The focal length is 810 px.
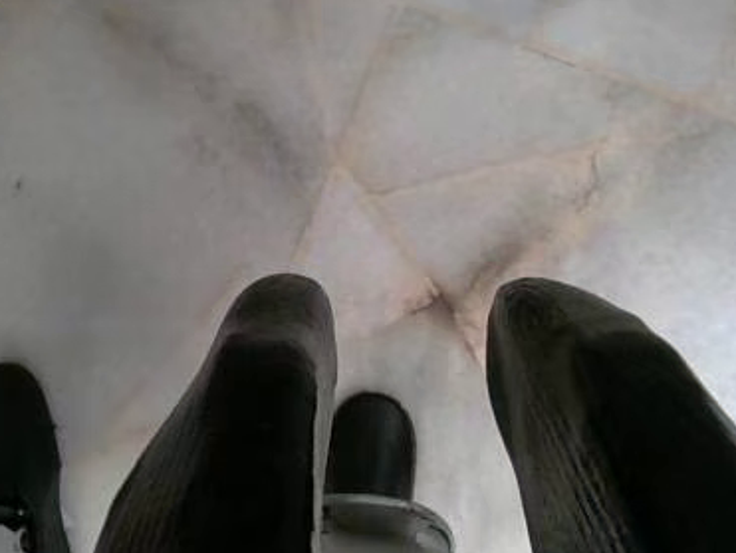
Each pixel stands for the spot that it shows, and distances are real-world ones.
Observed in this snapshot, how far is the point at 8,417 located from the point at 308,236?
279mm

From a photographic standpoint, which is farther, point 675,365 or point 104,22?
point 104,22

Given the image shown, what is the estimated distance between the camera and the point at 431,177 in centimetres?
64.8

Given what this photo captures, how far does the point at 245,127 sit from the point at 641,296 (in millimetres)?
344

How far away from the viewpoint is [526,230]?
2.108 ft

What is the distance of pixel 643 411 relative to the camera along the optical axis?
6.8cm

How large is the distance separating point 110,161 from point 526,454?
62.3cm

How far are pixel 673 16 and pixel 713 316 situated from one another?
241mm

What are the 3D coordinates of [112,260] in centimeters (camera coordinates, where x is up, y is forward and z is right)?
(1.4, 64.6, -21.5)

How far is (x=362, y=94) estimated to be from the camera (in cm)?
65.1

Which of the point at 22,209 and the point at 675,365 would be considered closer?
the point at 675,365

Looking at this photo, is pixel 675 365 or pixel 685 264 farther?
pixel 685 264

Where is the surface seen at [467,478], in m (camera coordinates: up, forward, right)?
(-0.157, 0.628, 0.076)

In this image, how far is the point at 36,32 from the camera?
65.5 cm

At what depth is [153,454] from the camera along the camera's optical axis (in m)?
0.07

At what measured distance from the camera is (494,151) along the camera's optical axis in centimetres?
64.8

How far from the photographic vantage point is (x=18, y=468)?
592 millimetres

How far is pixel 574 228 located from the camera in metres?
0.64

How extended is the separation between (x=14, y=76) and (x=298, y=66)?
9.78 inches

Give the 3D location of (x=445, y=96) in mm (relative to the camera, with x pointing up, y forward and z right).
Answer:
(148, 651, 63)

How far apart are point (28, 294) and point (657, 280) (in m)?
0.51
